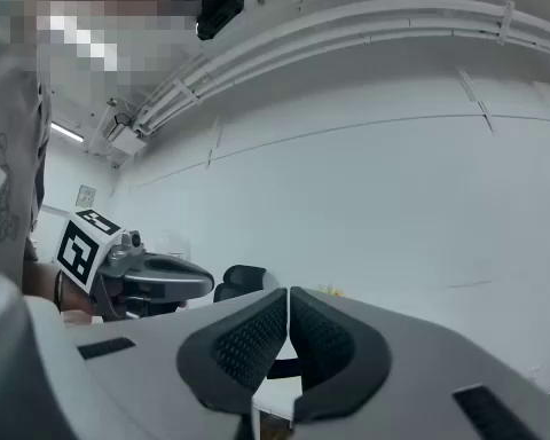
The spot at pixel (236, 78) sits 122 centimeters from the camera.
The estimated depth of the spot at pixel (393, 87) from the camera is 89 centimeters.
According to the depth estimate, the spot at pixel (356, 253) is 89 centimeters from the camera.
